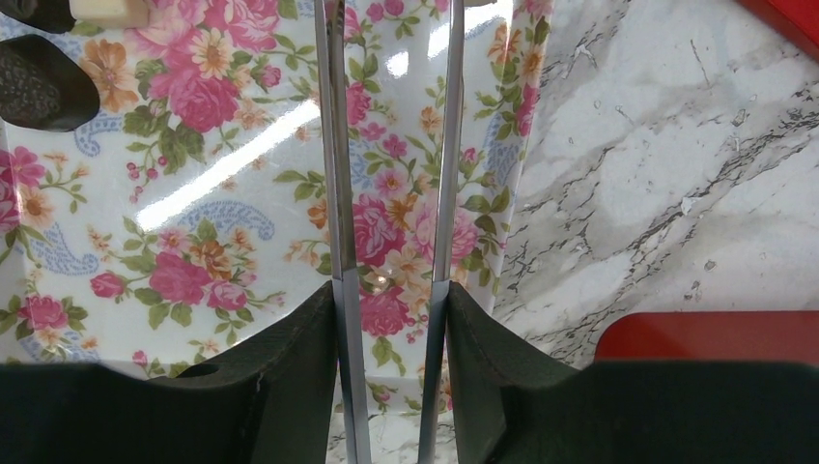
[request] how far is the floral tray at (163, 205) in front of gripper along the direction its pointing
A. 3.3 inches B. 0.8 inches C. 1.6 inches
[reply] C.
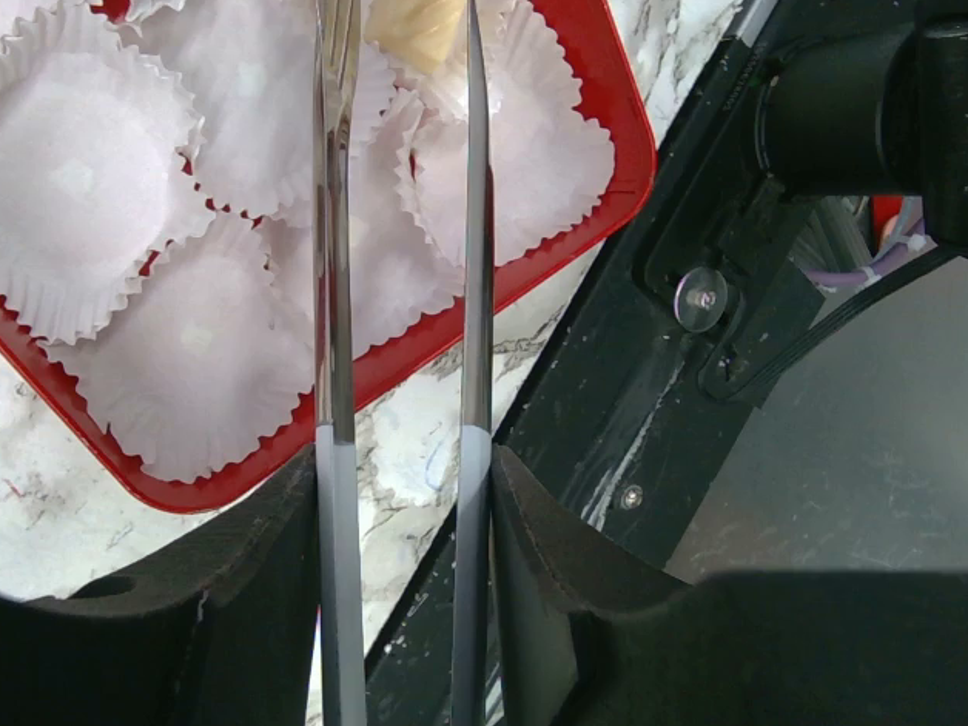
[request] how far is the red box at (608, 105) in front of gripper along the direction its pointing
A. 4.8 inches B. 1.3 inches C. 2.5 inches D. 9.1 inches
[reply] A.
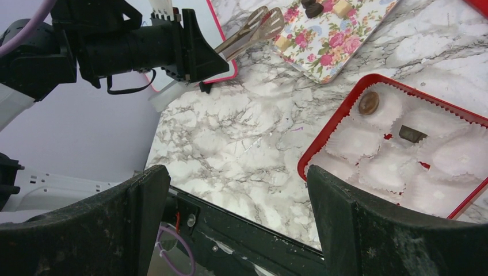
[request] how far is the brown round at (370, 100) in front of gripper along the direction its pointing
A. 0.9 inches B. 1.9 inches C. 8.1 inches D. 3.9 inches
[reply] C.
